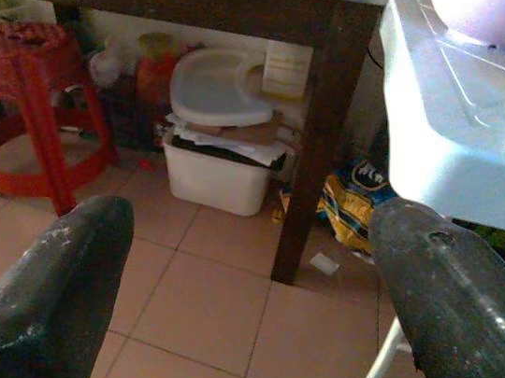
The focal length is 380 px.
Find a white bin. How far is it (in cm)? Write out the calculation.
Location: (230, 187)
Endpoints: (166, 159), (263, 200)
Apparent size = sqrt((263 - 166)^2 + (200 - 159)^2) = 105 px
Real size: about 30.0 cm
Distance = focal length * real size / apparent size = 380 * 30.0 / 105 = 108.6 cm
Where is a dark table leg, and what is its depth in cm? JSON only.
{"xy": [354, 20], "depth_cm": 55.2}
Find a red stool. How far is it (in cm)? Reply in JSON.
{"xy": [18, 62], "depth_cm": 87.2}
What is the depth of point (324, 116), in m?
0.66
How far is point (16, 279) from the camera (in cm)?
6.3
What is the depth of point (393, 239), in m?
0.09
